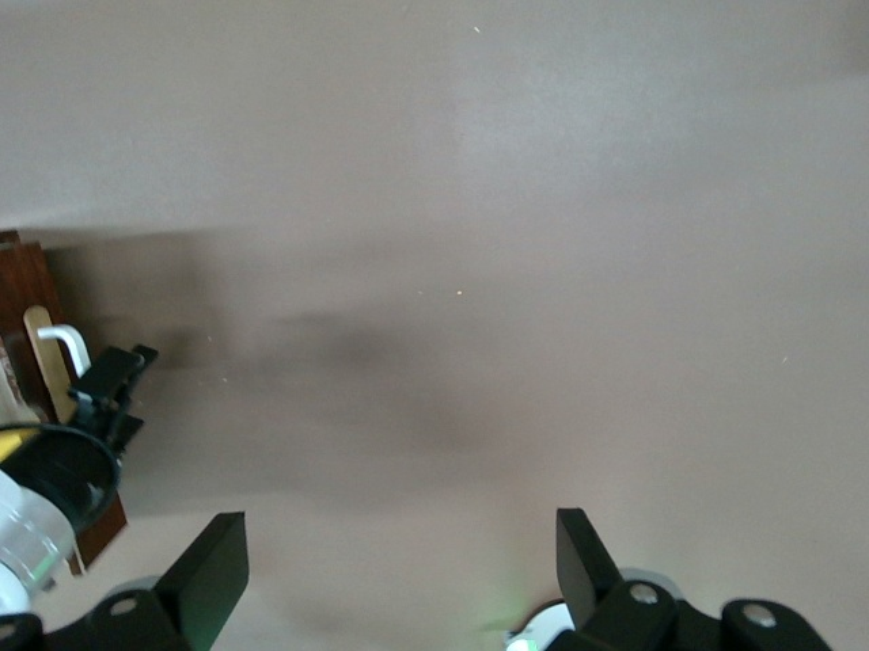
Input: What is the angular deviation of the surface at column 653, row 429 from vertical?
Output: 90 deg
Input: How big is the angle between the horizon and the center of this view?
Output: 73 deg
